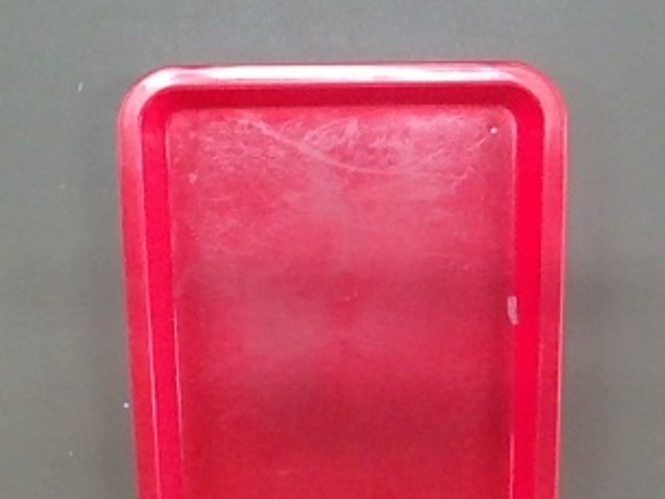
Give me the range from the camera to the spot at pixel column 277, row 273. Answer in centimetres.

Looks like 54.3 centimetres.

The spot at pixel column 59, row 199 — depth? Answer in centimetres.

About 54.0 centimetres.

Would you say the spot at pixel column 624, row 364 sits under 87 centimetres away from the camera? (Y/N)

Y

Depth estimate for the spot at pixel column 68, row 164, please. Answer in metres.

0.537 metres.

